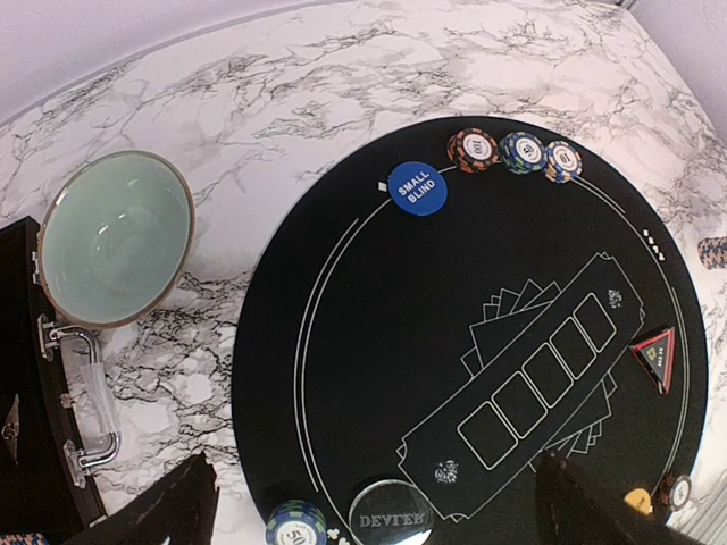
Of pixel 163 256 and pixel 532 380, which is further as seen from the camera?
pixel 532 380

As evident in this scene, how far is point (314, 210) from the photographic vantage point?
0.945 feet

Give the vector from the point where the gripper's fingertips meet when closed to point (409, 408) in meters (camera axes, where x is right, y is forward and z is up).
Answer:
(0.027, 0.170, -0.038)

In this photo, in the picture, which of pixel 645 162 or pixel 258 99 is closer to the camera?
pixel 258 99

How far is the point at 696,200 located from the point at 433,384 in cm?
44.2

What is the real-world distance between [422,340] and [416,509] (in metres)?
0.125

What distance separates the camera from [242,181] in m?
0.289

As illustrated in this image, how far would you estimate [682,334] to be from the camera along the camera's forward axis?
315 mm

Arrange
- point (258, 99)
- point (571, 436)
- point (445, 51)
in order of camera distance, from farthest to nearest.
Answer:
point (445, 51)
point (258, 99)
point (571, 436)

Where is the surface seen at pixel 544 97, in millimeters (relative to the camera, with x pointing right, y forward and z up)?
(194, 364, 204)

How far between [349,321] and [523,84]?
1.050 ft

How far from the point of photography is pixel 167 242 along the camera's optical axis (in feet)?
0.770

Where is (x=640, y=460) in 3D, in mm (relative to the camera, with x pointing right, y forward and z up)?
(256, 275, -171)

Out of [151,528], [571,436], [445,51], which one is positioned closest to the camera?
[151,528]

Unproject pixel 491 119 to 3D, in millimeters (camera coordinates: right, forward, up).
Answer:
(117, 338, 156)

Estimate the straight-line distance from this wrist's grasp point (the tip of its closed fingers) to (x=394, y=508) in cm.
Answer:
18.0

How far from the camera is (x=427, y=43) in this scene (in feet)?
1.173

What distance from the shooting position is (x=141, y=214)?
236mm

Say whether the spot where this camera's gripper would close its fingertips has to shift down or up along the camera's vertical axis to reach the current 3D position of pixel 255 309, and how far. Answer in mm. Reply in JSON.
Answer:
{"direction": "up", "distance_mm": 32}

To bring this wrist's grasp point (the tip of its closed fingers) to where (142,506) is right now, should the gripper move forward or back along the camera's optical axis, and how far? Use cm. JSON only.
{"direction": "back", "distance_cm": 3.0}

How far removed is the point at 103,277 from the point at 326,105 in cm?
23.3

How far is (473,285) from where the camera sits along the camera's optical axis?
11.49 inches

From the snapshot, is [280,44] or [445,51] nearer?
[280,44]

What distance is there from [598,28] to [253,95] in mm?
526

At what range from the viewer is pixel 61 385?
21.9 centimetres

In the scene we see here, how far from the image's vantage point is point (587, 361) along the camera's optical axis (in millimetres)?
291

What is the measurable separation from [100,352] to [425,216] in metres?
0.276
